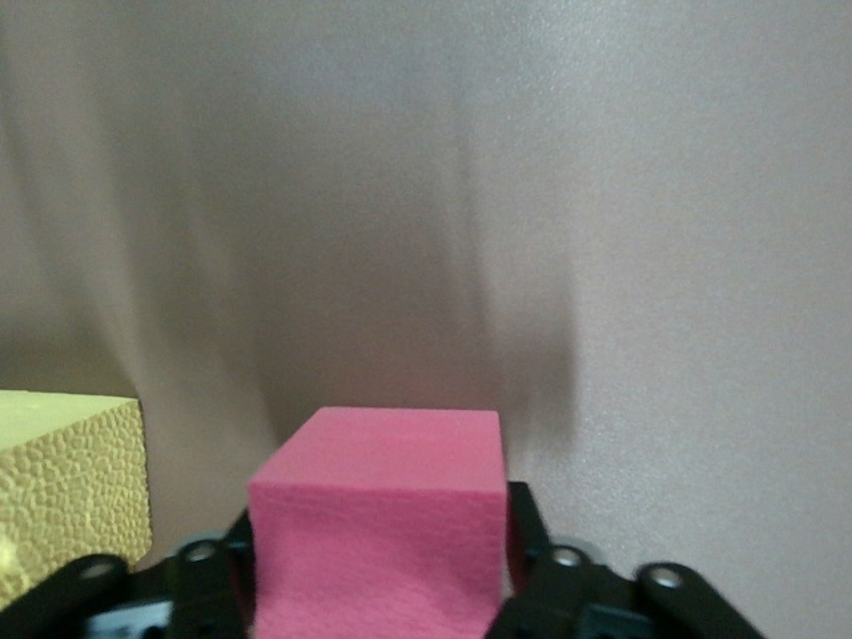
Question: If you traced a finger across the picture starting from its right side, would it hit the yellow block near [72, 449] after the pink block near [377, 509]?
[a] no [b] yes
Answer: b

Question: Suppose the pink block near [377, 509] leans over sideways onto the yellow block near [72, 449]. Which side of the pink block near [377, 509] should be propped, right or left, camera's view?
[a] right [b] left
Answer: b

